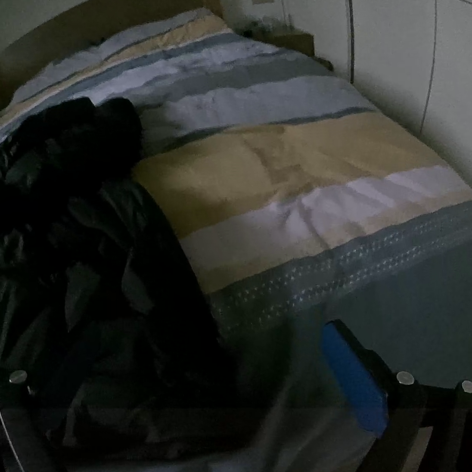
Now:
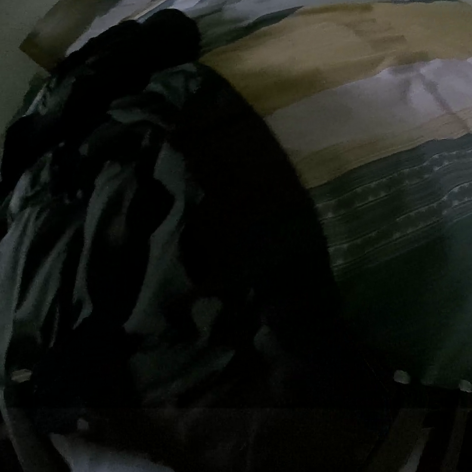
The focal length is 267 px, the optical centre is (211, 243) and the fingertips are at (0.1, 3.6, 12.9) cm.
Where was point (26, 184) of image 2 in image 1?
[0, 256]
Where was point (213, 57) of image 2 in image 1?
[151, 165]
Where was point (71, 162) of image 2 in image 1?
[44, 247]
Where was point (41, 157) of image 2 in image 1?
[11, 233]
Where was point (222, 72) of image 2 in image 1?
[158, 196]
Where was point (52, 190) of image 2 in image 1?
[28, 271]
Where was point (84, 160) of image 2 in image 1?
[57, 250]
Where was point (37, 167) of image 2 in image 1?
[9, 243]
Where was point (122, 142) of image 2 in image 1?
[87, 248]
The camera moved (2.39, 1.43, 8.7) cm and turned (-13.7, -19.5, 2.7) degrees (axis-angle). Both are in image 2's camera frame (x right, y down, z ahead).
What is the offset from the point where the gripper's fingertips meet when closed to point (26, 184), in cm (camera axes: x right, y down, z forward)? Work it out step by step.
In image 1: (0, 256)
Lens distortion: too large to triangulate
Depth ≈ 20.6 cm
Right of the camera ≈ -17.7 cm
Down from the camera ≈ -5.6 cm
Offset = (right, down, depth) − fingertips = (-17.7, -5.6, 20.6) − (0.1, 3.6, 12.9) = (-17.8, -9.2, 7.7) cm
Between the fingers? no
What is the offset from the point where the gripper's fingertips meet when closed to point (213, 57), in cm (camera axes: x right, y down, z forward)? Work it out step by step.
In image 1: (151, 165)
Lens distortion: too large to triangulate
Depth ≈ 24.1 cm
Right of the camera ≈ 0.2 cm
Down from the camera ≈ -20.4 cm
Offset = (right, down, depth) − fingertips = (0.2, -20.4, 24.1) − (0.1, 3.6, 12.9) = (0.1, -24.0, 11.2) cm
Between the fingers? no
